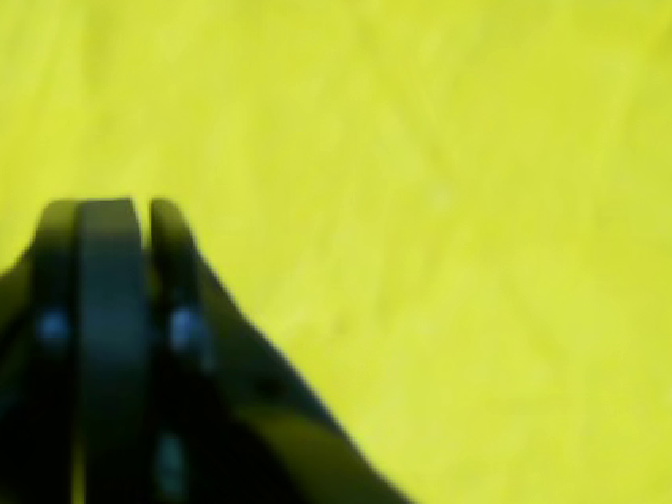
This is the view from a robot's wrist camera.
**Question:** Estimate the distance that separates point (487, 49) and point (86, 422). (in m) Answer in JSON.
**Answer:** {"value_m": 0.125}

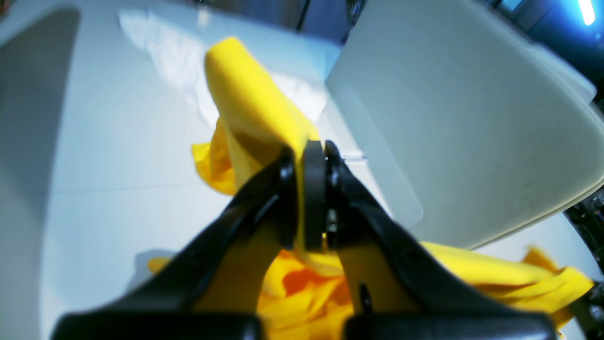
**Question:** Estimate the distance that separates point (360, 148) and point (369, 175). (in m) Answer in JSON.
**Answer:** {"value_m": 0.085}

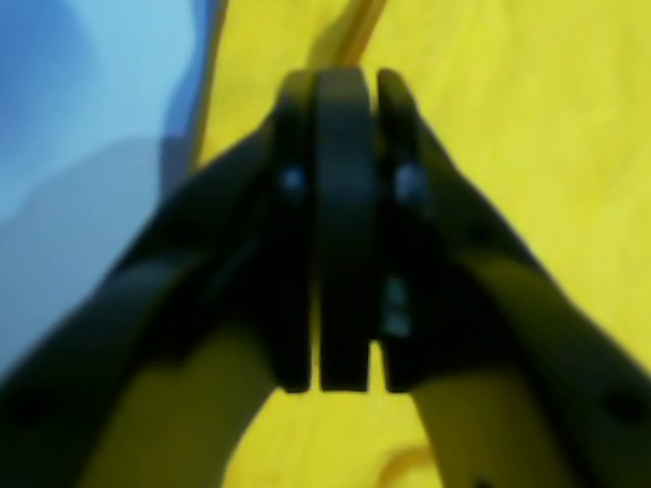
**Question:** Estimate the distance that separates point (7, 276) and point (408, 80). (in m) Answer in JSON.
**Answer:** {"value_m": 0.096}

